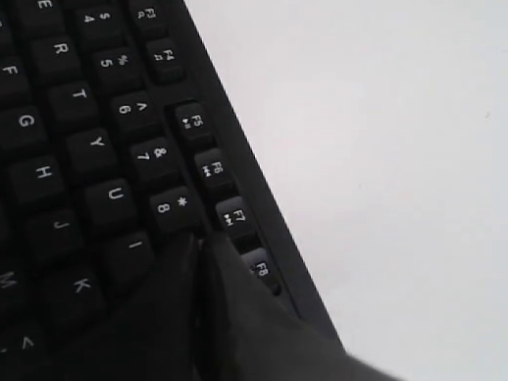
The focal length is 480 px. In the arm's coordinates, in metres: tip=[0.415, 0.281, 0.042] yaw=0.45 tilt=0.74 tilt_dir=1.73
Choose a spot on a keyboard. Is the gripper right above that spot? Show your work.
Keyboard: at (62, 133)
Going straight down, the gripper lands at: (167, 300)
Error right in the image: about -0.038 m
Error up in the image: about 0.053 m
Image right, in the arm's axes = (cos(yaw), sin(yaw)) = (cos(0.45), sin(0.45)) = (0.900, 0.435)
Image up, in the arm's axes = (-sin(yaw), cos(yaw)) = (-0.435, 0.900)
Move = error right * image right + error up * image up = -0.038 * (0.900, 0.435) + 0.053 * (-0.435, 0.900) = (-0.057, 0.031) m
New position = tip + move = (0.415, 0.281) + (-0.057, 0.031) = (0.358, 0.312) m
Distance to move = sqrt((-0.057)^2 + 0.031^2) = 0.065 m
Lined up (within 0.02 m)? 0.065 >= 0.02, so no
